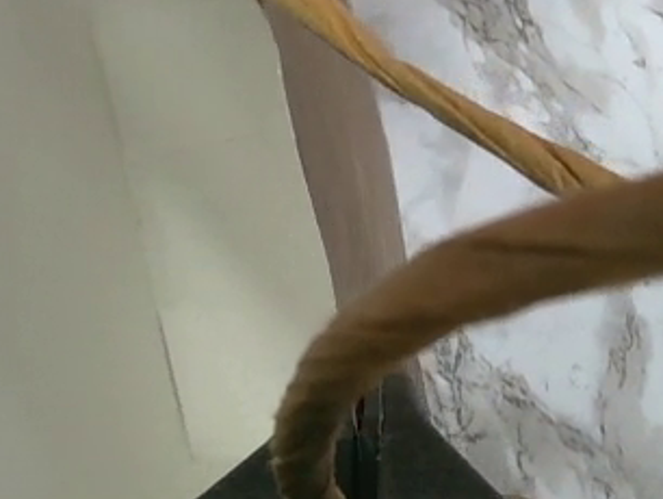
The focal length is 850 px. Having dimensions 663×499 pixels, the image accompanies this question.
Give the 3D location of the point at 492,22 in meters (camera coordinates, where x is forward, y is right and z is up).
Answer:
(0.429, 0.083, 0.115)

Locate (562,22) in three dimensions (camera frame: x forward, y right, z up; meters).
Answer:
(0.438, 0.121, 0.119)

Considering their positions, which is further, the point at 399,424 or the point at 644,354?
the point at 644,354

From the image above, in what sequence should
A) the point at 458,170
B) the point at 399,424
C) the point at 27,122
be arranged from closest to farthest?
the point at 399,424, the point at 27,122, the point at 458,170

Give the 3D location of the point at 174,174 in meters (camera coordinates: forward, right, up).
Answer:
(0.397, -0.071, 0.034)

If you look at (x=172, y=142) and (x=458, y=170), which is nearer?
(x=172, y=142)

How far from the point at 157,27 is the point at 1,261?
12.3 cm

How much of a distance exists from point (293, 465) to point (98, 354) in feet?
1.061

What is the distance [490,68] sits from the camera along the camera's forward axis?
1.409ft

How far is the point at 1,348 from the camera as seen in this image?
1.259 feet

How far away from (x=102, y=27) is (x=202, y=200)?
88mm

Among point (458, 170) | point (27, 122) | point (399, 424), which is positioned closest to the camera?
point (399, 424)

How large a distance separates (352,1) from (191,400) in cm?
20.5

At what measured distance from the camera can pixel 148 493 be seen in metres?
0.405

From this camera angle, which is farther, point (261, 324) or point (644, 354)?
point (644, 354)

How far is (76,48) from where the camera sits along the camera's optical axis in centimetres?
38.6

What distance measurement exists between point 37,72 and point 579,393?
310mm

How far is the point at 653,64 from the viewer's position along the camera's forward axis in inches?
17.72

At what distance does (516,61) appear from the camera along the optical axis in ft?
1.419

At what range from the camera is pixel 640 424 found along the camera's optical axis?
17.94 inches

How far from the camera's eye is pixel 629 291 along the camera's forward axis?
451 millimetres

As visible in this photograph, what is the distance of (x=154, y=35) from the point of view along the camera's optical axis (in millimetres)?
389
